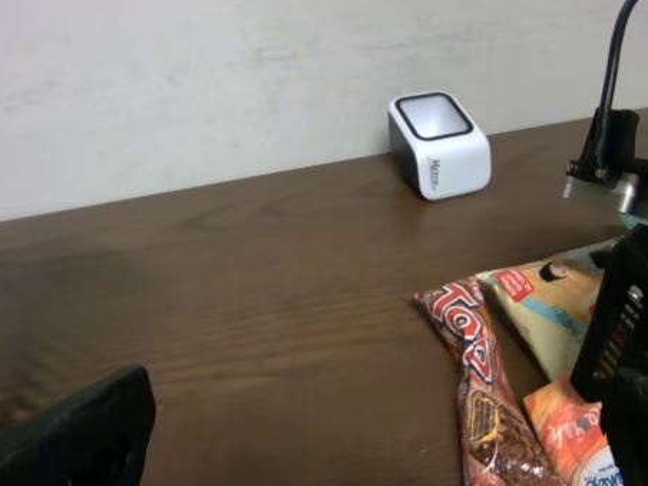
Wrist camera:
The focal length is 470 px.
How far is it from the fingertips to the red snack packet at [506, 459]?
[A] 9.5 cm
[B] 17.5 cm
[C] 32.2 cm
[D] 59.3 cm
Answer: [B]
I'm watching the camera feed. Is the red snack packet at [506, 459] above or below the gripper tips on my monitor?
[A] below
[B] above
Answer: [A]
